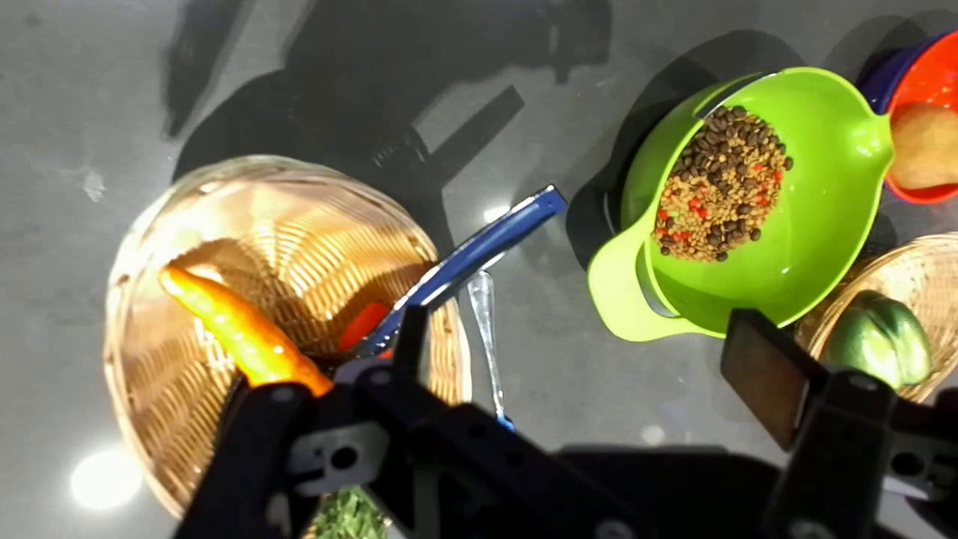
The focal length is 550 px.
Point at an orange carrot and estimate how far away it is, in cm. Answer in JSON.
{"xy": [239, 329], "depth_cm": 24.6}
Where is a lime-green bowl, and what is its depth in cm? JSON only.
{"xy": [816, 194], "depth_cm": 43.0}
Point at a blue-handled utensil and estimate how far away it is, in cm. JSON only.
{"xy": [486, 243], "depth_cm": 25.7}
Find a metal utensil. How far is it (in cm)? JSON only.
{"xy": [486, 329], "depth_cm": 43.8}
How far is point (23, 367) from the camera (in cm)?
34.3
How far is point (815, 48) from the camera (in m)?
0.45
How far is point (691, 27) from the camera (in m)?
0.41
